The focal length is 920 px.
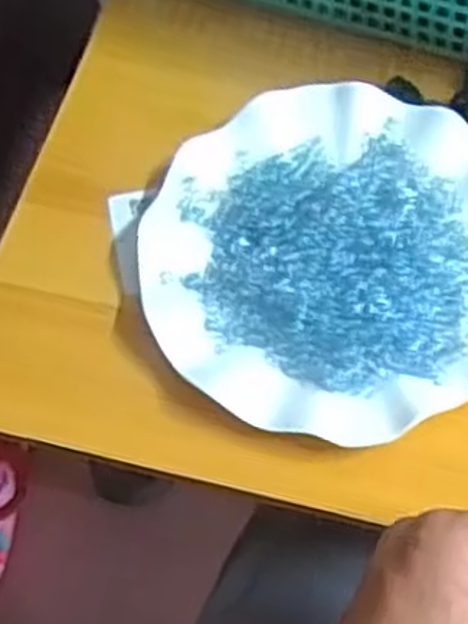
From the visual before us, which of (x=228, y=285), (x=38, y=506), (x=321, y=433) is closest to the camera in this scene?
(x=321, y=433)

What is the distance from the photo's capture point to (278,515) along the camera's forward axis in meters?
0.491

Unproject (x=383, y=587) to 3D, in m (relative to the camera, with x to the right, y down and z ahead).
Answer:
(0.048, 0.090, 0.287)

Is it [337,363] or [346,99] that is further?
[346,99]

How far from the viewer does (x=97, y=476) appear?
0.892 m

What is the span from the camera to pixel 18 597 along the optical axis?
89.3 centimetres

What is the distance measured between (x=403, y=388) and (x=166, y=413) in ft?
0.383

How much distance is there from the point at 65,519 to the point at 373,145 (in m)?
0.564

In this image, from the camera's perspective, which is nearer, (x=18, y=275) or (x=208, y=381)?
(x=208, y=381)

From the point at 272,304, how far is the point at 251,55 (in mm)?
173

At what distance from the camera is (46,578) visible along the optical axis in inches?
35.40

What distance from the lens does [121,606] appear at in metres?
0.901

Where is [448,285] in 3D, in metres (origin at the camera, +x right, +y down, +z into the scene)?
(0.099, -0.012, 0.419)

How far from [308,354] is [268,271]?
4.5 cm

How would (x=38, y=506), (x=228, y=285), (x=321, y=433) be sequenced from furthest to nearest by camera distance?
(x=38, y=506), (x=228, y=285), (x=321, y=433)

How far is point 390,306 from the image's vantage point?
0.412m

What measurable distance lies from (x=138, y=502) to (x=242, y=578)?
1.395ft

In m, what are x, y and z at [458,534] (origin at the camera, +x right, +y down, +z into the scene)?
(0.073, 0.072, 0.287)

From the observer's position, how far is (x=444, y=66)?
19.72 inches

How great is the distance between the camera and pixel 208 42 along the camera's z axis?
535 millimetres

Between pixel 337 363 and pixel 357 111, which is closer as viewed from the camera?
pixel 337 363

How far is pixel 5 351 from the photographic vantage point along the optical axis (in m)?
0.467

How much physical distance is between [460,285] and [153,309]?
142mm
